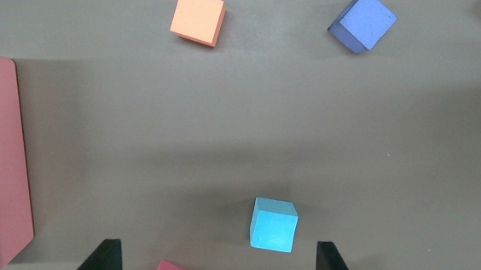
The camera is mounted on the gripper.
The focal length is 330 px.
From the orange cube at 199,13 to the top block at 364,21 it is 22.4 cm.
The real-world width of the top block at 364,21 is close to 7.3 cm.
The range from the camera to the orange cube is 44.2 cm.
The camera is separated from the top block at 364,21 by 45.0 cm.
